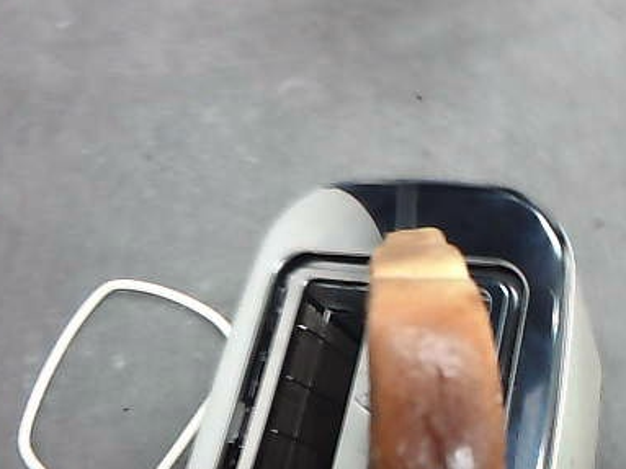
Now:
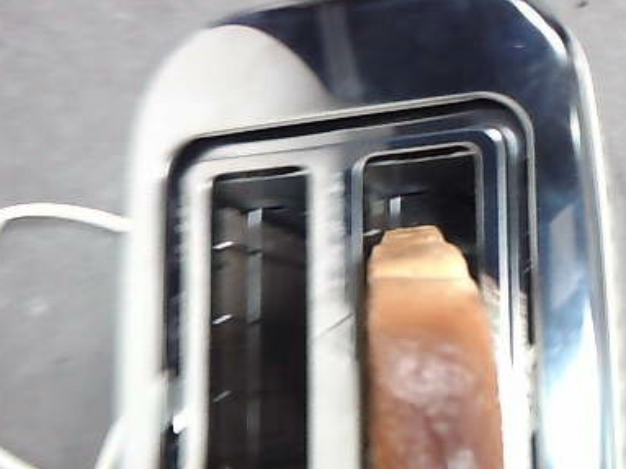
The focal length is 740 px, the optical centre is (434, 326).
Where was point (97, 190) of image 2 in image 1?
[195, 281]
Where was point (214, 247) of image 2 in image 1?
[296, 326]
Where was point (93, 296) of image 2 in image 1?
[167, 362]
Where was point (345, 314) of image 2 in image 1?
hidden
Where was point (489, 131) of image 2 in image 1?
[501, 287]
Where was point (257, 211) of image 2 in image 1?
[328, 312]
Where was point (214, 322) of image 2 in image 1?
[282, 377]
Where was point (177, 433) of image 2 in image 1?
[235, 451]
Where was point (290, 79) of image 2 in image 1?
[377, 228]
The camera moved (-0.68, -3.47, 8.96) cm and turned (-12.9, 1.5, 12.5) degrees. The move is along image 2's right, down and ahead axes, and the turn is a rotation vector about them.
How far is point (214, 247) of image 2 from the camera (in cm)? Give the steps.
Same point in image 1: (296, 326)
Lens distortion: small
With the camera's turn undone = (296, 326) rotated by (12.9, -1.5, -12.5) degrees = (258, 191)
Disparity in y = 191 - 247 = -56 px
Pixels from centre = 191 - 326 = -135 px
Depth = (focal length * move down - pixels from centre * move ahead) / disparity = (740 * (-3.47) - (-135) * 8.96) / (-56) = (-2567.8 - (-1209.6)) / (-56) = -1358.2 / (-56) = 24.3 cm
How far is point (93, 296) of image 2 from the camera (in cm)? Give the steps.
Same point in image 1: (167, 362)
Lens distortion: small
With the camera's turn undone = (167, 362) rotated by (12.9, -1.5, -12.5) degrees = (139, 255)
Disparity in x = 139 - 93 = 46 px
Pixels from centre = 139 - 434 = -295 px
Depth = (focal length * move right - pixels from centre * move ahead) / disparity = (740 * (-0.68) - (-295) * 8.96) / 46 = (-503.2 - (-2643.2)) / 46 = 2140 / 46 = 46.5 cm
